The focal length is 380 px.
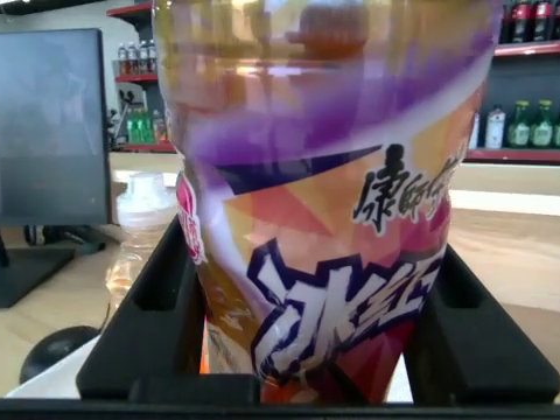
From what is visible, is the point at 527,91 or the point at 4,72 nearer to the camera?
the point at 4,72

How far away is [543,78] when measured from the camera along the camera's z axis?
64.84 inches

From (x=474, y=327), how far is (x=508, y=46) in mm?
1788

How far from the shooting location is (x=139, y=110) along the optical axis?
83.63 inches

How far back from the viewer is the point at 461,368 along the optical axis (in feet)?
0.219

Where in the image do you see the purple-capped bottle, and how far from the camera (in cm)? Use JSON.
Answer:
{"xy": [328, 198], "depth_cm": 6.2}

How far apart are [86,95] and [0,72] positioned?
0.441 feet

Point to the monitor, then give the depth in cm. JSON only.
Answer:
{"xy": [0, 123], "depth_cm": 52.8}

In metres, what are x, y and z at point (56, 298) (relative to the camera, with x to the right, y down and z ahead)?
(-0.323, 0.128, 0.539)

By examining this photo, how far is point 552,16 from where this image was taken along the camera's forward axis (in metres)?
1.413

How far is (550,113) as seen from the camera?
5.276 feet

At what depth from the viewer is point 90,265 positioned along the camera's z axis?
2.062 feet

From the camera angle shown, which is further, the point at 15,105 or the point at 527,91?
the point at 527,91

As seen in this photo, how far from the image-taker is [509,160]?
64.59 inches

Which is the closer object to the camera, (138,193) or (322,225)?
(322,225)

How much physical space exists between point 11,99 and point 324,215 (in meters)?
0.624

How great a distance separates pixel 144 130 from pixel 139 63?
347 mm

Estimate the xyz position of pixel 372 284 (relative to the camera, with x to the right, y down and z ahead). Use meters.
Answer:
(0.017, 0.014, 0.071)

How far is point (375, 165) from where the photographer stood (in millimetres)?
61
